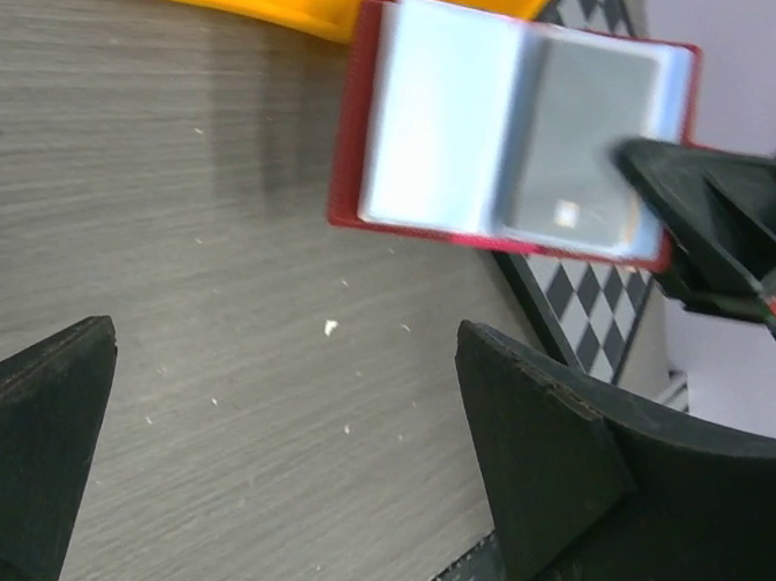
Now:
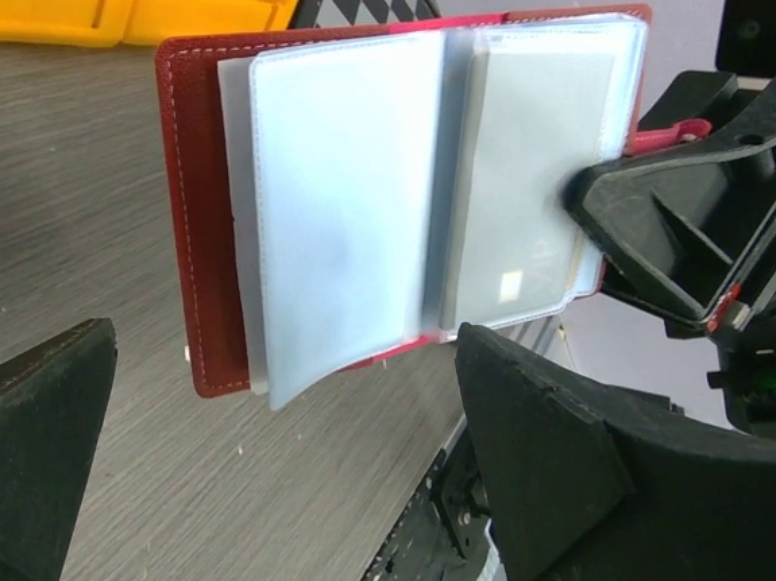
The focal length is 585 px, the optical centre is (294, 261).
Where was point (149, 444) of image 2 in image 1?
[275, 394]
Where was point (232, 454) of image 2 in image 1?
[339, 430]
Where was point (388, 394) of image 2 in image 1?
hidden
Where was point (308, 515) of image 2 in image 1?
[388, 512]
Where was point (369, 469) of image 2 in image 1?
[454, 493]
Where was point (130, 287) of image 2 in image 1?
[297, 254]
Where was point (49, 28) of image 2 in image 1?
[301, 17]
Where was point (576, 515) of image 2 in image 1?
on the gripper
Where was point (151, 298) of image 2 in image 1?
[312, 269]
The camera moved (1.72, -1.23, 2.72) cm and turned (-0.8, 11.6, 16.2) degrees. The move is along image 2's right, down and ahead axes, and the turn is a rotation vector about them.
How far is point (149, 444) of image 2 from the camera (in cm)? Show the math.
Same point in image 1: (275, 394)
Lens distortion: small
Corrected for the turn = (275, 394) rotated by (0.8, -11.6, -16.2) degrees = (194, 405)
Parallax in x = 194 - 149 = 45 px
Pixels from centre = 194 - 294 = -100 px
Depth = (focal length * move right - pixels from centre * move ahead) / parallax = (585 * 1.72 - (-100) * 2.72) / 45 = (1006.2 - (-272)) / 45 = 1278.2 / 45 = 28.4 cm
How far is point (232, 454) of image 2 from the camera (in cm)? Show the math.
Same point in image 1: (339, 430)
Lens distortion: small
Corrected for the turn = (339, 430) rotated by (0.8, -11.6, -16.2) degrees = (266, 418)
Parallax in y = 418 - 454 = -36 px
Pixels from centre = 418 - 261 = 157 px
Depth = (focal length * move down - pixels from centre * move ahead) / parallax = (585 * (-1.23) - 157 * 2.72) / (-36) = (-719.55 - 427.04) / (-36) = -1146.59 / (-36) = 31.8 cm
